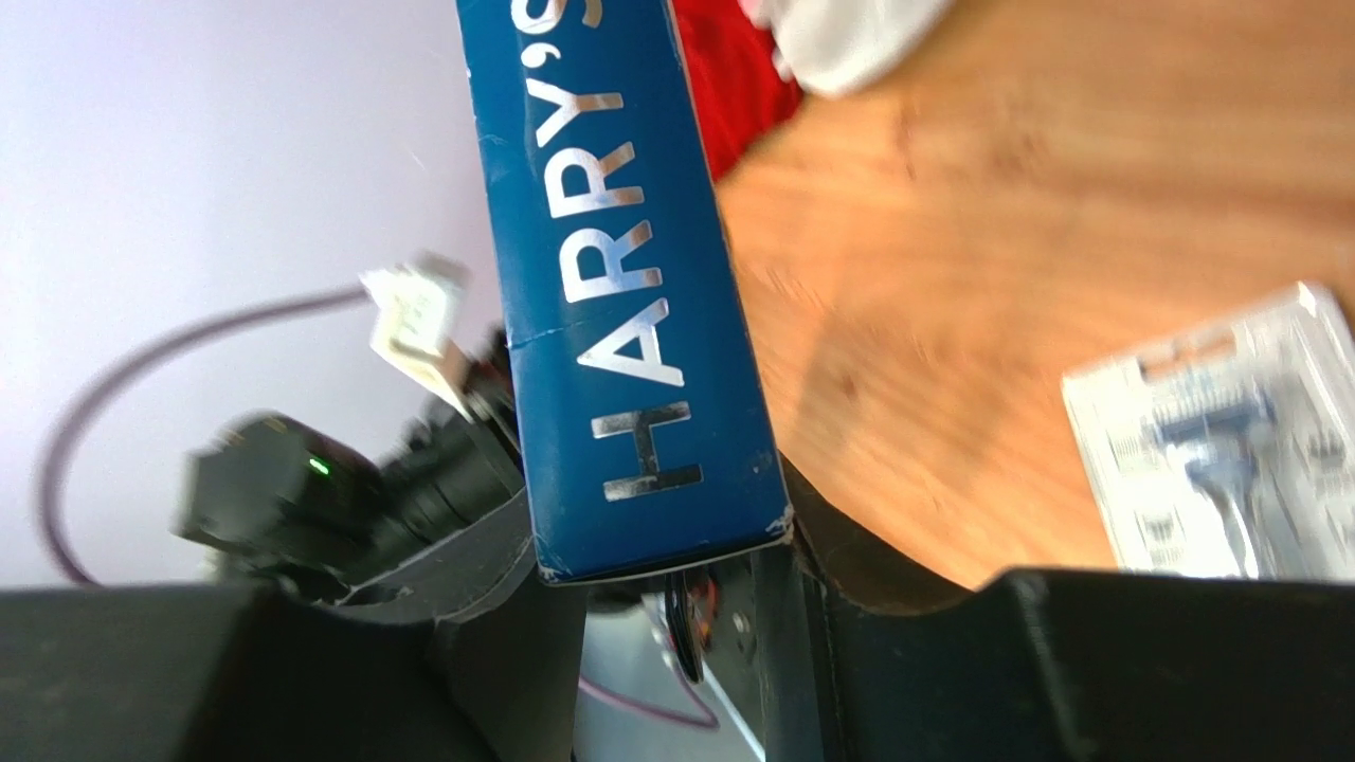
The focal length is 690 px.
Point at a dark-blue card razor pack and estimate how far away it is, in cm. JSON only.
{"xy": [651, 464], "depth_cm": 9.2}
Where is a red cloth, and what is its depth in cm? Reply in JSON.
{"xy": [745, 102], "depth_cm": 53.3}
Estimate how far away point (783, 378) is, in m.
0.516
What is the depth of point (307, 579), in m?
0.345
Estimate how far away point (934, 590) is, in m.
0.073
